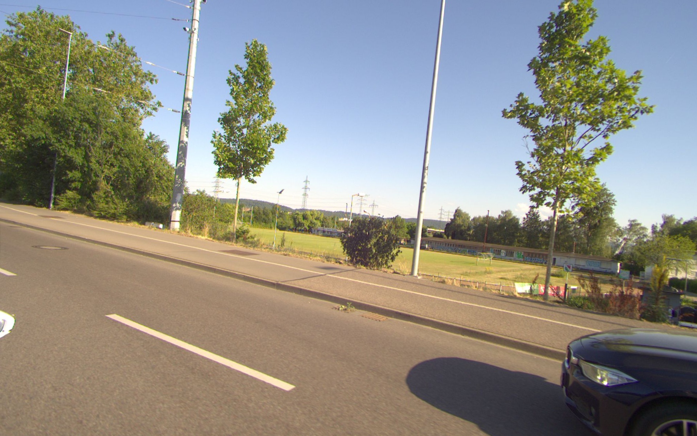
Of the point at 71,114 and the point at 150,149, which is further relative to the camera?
the point at 150,149

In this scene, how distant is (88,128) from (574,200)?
27.2 m

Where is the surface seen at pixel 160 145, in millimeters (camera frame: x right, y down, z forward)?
(-15856, -6617, 29919)

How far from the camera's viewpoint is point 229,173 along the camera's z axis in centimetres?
1599

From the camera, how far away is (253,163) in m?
16.6

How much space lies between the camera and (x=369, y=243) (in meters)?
13.0

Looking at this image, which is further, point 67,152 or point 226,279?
point 67,152

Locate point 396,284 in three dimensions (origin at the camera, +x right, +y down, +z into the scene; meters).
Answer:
(1.26, 1.45, 9.60)

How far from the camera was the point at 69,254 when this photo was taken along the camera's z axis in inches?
364

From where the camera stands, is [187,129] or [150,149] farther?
[150,149]

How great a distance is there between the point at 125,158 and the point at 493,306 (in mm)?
26849

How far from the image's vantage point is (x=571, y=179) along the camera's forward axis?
31.4ft

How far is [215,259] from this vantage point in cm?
1067

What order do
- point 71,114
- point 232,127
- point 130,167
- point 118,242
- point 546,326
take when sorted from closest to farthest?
point 546,326 → point 118,242 → point 232,127 → point 71,114 → point 130,167

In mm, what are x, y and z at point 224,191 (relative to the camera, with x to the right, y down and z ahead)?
(-12650, -3517, 36101)

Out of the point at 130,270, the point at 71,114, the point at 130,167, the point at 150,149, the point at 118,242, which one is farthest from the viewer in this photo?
the point at 150,149

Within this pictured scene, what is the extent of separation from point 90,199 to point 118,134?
4.70 m

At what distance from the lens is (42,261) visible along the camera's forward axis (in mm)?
7749

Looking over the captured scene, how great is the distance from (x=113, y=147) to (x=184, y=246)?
16.9 m

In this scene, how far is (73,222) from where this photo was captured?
17.0 metres

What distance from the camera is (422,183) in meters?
11.1

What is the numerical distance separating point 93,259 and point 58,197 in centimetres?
2152

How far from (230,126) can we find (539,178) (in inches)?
507
